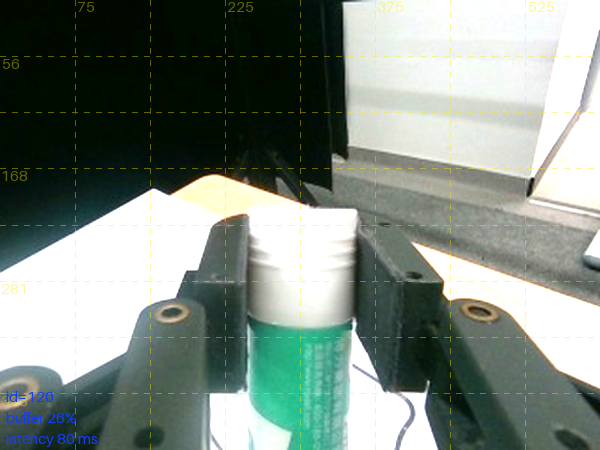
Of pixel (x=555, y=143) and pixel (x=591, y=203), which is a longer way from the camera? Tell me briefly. Pixel (x=555, y=143) sits farther back.
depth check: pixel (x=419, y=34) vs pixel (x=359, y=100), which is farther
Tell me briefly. Looks like pixel (x=359, y=100).
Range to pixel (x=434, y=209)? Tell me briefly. About 1.58 m.
